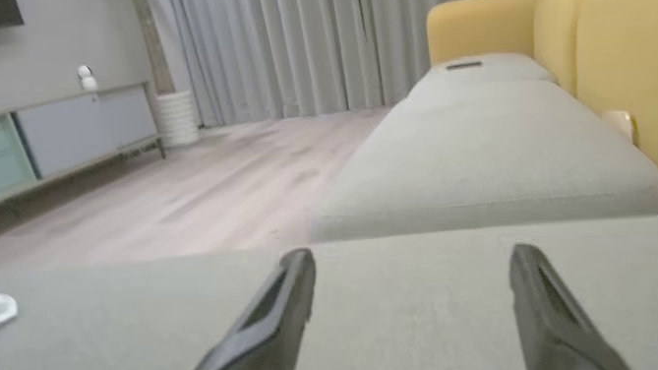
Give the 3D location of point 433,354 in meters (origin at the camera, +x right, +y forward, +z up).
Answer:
(0.065, 0.292, -0.107)

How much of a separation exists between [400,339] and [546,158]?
1.682 feet

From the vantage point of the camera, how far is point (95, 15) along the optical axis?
352.0cm

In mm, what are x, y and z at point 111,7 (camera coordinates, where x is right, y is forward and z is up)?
(-1468, 3664, 1209)

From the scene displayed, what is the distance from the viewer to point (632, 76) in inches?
35.40

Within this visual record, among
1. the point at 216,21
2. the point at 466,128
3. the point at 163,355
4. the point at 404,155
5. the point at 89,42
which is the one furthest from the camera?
the point at 216,21

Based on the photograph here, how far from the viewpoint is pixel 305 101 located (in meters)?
4.210

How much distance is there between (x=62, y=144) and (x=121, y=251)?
1.105 m

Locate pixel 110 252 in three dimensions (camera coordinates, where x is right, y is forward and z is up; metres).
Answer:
(-0.756, 1.815, -0.241)

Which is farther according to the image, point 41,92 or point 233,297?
point 41,92

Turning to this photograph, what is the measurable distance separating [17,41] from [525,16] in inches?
110.43

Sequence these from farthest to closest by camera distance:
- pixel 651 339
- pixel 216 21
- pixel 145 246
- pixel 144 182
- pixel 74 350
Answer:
pixel 216 21, pixel 144 182, pixel 145 246, pixel 74 350, pixel 651 339

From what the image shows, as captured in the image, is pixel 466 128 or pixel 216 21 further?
pixel 216 21

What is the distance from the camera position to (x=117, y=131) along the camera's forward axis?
119.44 inches

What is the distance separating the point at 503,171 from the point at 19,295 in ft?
2.041

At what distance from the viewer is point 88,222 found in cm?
225.4

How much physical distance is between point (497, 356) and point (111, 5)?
3965mm

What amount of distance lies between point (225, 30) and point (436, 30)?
1.982 metres

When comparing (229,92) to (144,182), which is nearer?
(144,182)

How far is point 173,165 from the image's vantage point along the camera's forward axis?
3.139 meters

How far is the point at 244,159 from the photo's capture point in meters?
2.911

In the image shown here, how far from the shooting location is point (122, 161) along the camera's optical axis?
355.6cm

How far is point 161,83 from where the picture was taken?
372.5cm
